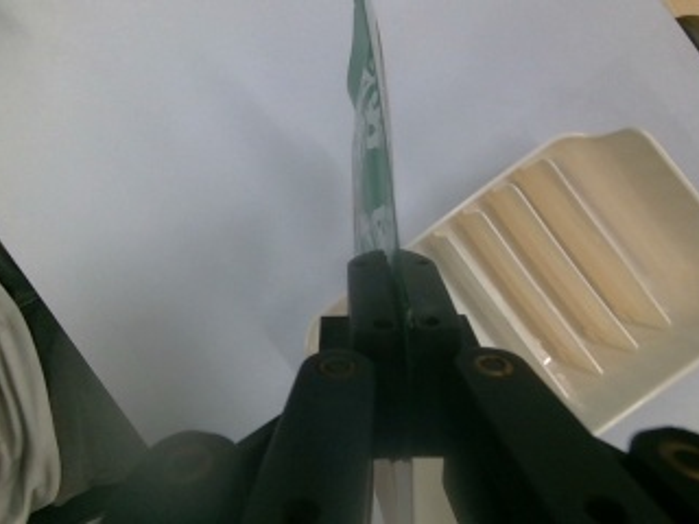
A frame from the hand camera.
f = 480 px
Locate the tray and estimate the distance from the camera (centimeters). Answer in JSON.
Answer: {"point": [691, 263], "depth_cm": 28.7}
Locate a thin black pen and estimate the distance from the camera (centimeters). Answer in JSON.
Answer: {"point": null, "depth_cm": null}
